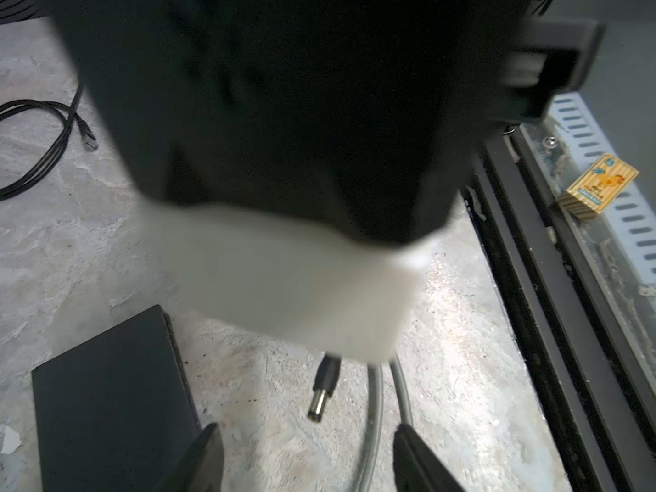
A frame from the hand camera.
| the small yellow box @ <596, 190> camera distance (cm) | 25.3 |
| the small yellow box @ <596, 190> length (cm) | 6.2 |
